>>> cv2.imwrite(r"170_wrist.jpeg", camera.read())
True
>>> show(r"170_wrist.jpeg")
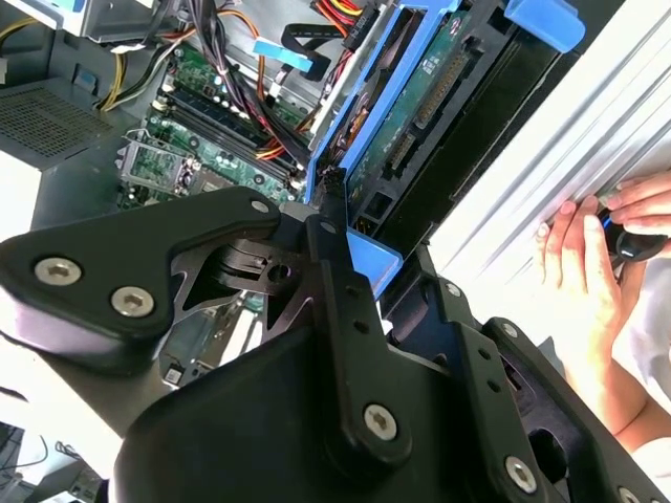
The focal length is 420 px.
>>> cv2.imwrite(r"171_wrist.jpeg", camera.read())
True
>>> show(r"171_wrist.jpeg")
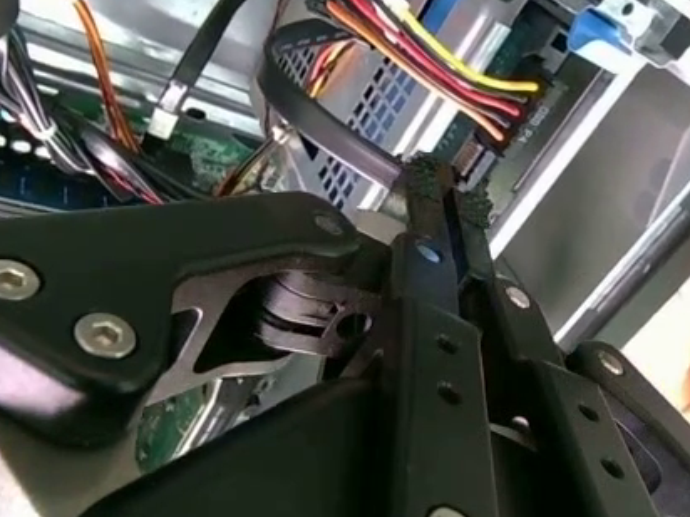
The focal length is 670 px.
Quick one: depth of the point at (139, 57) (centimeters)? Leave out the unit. 29.2
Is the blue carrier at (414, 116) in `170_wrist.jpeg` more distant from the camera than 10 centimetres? yep
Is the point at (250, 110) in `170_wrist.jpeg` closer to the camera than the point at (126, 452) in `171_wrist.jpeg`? nope
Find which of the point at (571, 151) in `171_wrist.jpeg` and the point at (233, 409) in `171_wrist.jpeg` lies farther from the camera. point at (233, 409) in `171_wrist.jpeg`
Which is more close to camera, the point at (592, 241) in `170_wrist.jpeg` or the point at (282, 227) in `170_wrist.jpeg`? point at (282, 227) in `170_wrist.jpeg`
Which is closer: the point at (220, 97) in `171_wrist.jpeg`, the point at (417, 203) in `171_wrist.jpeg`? point at (417, 203) in `171_wrist.jpeg`
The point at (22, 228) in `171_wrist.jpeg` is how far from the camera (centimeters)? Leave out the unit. 8.0
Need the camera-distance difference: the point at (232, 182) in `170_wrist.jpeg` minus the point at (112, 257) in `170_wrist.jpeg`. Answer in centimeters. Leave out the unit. 37.1
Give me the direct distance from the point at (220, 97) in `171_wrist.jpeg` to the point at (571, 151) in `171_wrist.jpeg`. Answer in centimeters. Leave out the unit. 17.8
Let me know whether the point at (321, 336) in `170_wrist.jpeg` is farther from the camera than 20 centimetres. nope
